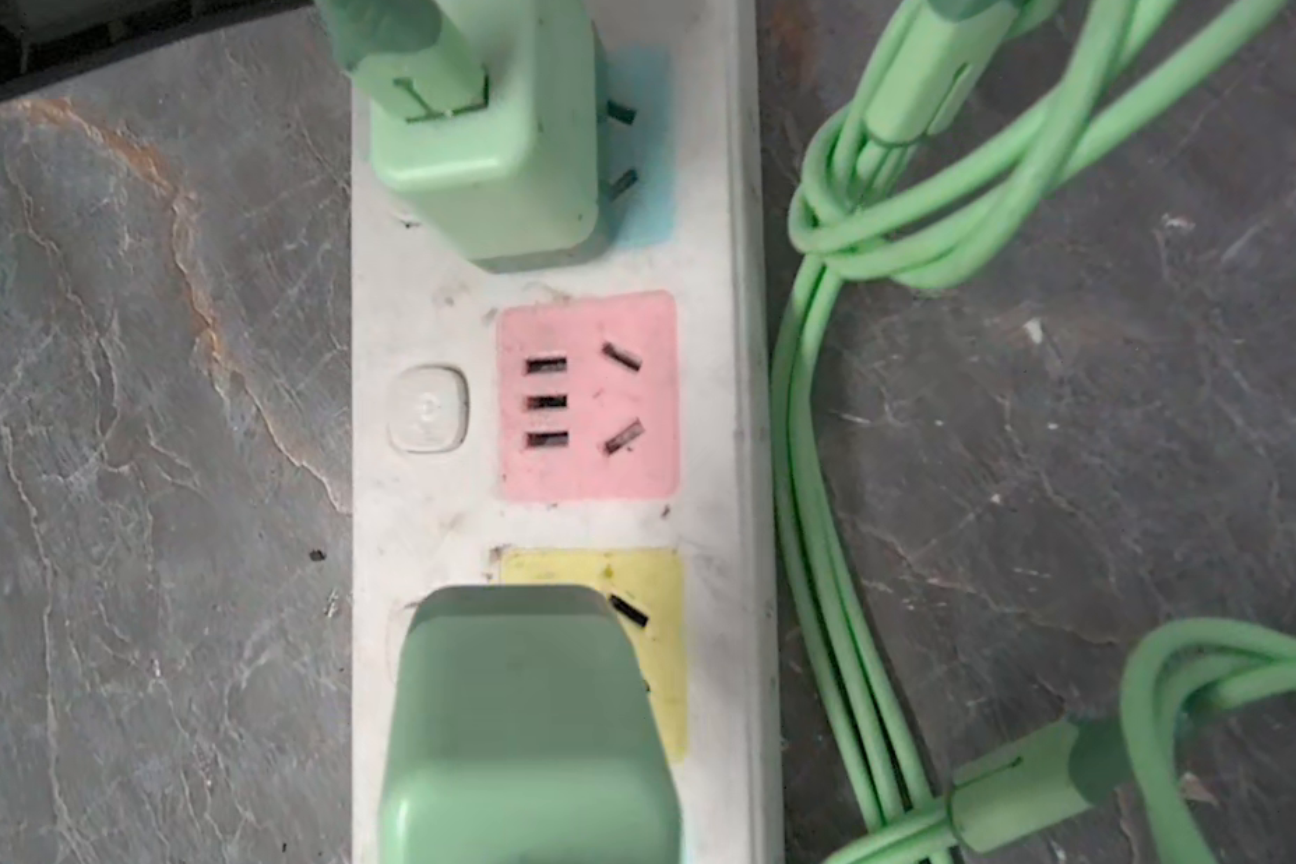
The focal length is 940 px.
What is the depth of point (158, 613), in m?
0.236
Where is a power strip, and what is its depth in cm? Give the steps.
Position in the image: (719, 264)
Opposite edges: (353, 417), (768, 406)
Span in pixels = √((768 − 353)² + (417 − 406)²) = 415 px
True span ≈ 7.8 cm
Depth = focal length × true span / span in pixels = 940 × 7.8 / 415 = 17.7 cm
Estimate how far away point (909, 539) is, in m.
0.176
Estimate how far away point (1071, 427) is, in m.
0.167
